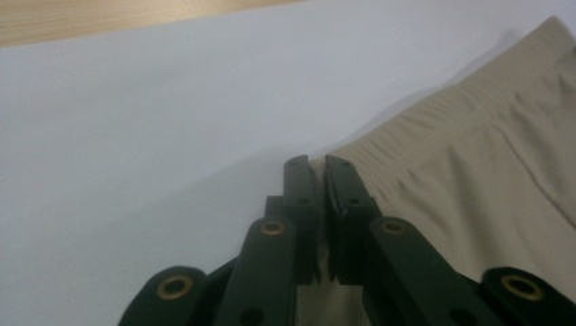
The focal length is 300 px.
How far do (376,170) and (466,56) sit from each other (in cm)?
13.9

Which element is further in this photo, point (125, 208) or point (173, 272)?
point (125, 208)

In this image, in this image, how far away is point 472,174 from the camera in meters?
0.130

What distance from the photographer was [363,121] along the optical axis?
0.145m

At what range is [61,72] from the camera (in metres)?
0.122

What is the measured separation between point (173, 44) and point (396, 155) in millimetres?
117

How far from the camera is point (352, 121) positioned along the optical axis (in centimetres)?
14.5

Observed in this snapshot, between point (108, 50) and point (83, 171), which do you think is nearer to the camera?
point (83, 171)

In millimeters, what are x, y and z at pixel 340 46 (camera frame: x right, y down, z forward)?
(30, -68, 171)

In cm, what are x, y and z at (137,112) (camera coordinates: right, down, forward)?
(-6.2, -2.1, 12.0)

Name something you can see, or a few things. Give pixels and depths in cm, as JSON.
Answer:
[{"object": "cloth", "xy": [434, 128], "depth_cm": 14.1}]

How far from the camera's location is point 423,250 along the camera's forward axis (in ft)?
0.204

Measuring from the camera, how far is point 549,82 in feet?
0.624

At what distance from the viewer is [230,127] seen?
12.7cm

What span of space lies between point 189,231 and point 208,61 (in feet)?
0.272

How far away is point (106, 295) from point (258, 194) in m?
0.050

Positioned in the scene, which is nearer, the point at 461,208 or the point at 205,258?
the point at 205,258

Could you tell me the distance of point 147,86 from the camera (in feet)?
0.419
